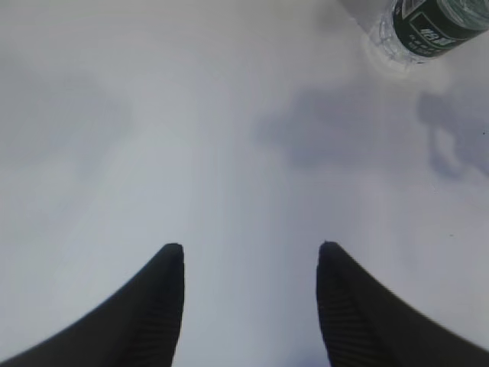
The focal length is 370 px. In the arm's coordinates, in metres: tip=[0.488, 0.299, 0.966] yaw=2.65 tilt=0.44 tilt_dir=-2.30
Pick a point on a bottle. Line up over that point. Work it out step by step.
Bottle: pixel (416, 30)
Spot straight below the gripper: (223, 223)
Offset right in the picture ~ 0.136 m
Offset up in the picture ~ 0.143 m
Picture right, in the arm's axes = (cos(yaw), sin(yaw)) = (cos(2.65), sin(2.65)) = (-0.882, 0.472)
Picture up, in the arm's axes = (-sin(yaw), cos(yaw)) = (-0.472, -0.882)
Move = offset right * picture right + offset up * picture up = 0.136 * (-0.882, 0.472) + 0.143 * (-0.472, -0.882) = (-0.187, -0.062) m
Goal = tip + move = (0.488, 0.299) + (-0.187, -0.062) = (0.301, 0.237) m
Distance to move = sqrt((-0.187)**2 + (-0.062)**2) = 0.197 m
Lined up before the move (within 0.02 m)? 0.197 >= 0.02, so no
